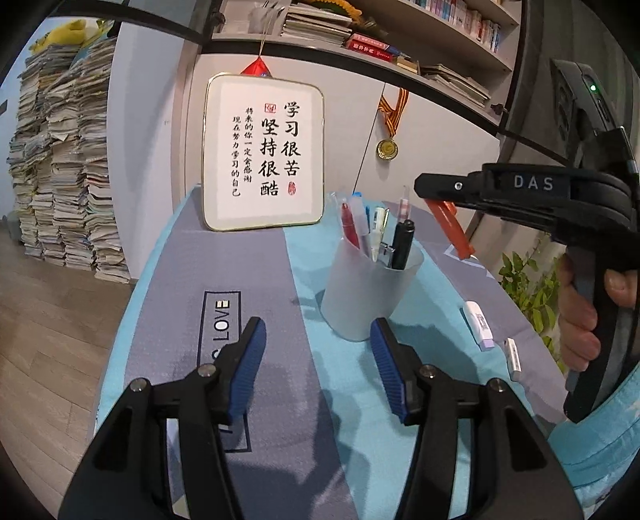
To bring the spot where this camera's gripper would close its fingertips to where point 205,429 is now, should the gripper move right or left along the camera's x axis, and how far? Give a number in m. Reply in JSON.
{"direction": "left", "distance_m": 0.031}

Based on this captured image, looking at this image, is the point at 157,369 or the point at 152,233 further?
the point at 152,233

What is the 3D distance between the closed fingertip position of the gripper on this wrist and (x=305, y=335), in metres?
0.10

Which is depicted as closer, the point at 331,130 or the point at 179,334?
the point at 179,334

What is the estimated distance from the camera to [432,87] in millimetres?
559

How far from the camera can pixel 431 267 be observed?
1.255ft

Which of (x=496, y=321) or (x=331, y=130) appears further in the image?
(x=331, y=130)

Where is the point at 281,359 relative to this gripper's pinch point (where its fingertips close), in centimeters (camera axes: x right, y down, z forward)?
(-3.5, 5.0, 6.8)

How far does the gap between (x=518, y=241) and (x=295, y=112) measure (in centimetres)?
88.4

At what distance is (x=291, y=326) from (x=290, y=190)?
21.8cm

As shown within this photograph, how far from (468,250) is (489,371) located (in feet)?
0.62

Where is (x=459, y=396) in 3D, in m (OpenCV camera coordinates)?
(0.045, 0.044, 0.061)

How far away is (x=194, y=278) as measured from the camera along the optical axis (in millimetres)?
246

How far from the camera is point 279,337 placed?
0.22 metres

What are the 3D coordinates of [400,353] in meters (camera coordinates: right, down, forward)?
(0.030, 0.035, 0.084)

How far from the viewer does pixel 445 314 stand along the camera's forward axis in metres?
0.29

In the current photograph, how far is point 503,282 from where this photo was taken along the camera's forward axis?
0.55 meters

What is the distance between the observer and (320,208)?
1.305 ft

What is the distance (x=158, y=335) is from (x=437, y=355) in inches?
11.11

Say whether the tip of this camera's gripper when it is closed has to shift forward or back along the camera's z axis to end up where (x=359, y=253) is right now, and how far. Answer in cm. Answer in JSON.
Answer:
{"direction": "forward", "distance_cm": 5.7}

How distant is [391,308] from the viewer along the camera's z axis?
0.708 feet

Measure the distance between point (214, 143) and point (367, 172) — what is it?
52.0 centimetres

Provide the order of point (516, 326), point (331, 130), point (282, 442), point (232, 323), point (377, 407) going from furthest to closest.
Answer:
1. point (331, 130)
2. point (516, 326)
3. point (232, 323)
4. point (377, 407)
5. point (282, 442)

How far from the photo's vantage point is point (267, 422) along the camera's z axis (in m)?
0.15

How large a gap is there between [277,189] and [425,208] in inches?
25.19

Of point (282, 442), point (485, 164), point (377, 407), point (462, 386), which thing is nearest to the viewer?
point (462, 386)

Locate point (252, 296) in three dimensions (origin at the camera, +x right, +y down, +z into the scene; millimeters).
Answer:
(-73, 37, 250)
